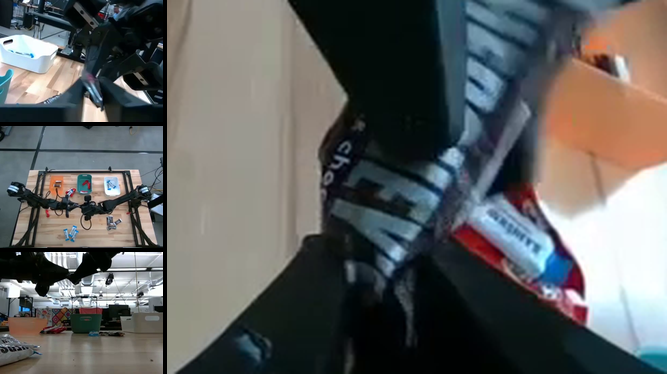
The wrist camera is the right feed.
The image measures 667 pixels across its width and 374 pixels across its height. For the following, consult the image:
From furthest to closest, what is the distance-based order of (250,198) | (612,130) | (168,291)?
(612,130) > (250,198) > (168,291)

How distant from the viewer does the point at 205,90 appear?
298 millimetres

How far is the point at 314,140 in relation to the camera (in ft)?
1.067

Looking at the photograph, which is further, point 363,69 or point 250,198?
point 250,198

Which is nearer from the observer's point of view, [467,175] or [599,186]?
[467,175]

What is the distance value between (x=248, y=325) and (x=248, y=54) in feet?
0.872

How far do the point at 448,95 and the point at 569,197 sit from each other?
341 mm

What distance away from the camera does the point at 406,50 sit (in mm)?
96

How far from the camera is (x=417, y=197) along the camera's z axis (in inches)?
3.89

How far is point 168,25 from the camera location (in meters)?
0.300

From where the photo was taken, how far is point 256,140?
1.000 feet

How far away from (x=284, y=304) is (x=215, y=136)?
0.226 meters

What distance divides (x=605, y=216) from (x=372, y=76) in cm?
36.1

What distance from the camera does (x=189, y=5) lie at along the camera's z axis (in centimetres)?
31.2

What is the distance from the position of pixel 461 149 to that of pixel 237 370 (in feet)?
0.160

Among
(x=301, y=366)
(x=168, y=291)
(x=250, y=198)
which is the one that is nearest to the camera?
(x=301, y=366)

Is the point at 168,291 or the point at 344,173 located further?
the point at 168,291

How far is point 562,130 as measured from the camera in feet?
1.398

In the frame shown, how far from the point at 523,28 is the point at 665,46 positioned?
0.433 m

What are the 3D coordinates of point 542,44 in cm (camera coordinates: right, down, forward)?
(1.9, -2.3, 11.3)

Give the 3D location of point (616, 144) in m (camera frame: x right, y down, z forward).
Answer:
(0.119, -0.026, 0.444)

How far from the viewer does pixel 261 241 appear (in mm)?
286

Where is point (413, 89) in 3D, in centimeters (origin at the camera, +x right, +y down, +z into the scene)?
(-0.1, -1.3, 9.6)
